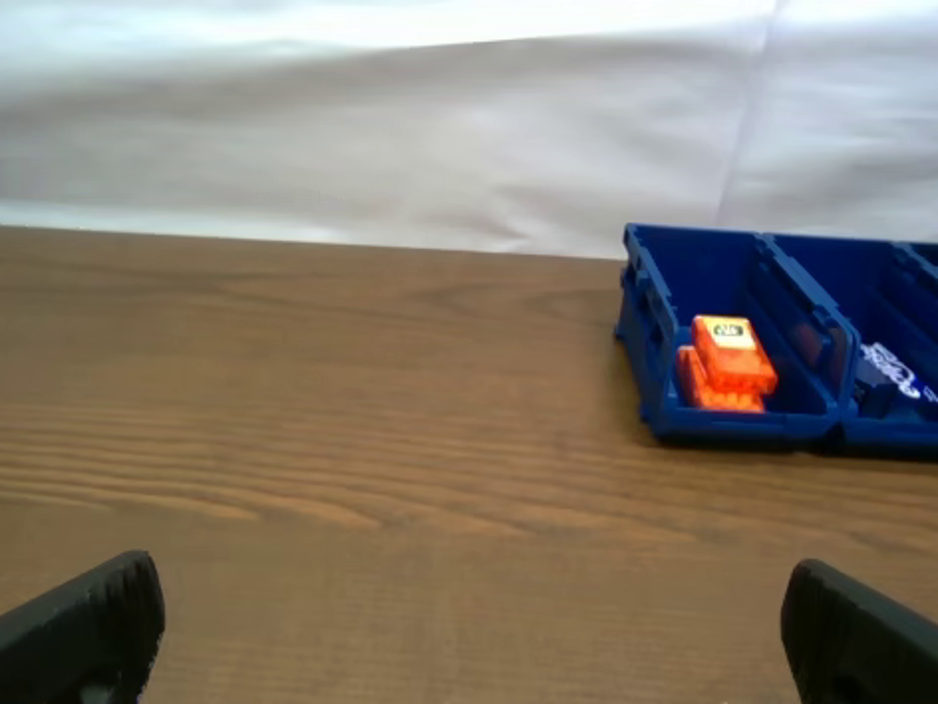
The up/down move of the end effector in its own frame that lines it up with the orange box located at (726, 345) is 95 millimetres down.
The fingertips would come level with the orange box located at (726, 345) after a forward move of 297 millimetres.
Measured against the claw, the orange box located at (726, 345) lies right.
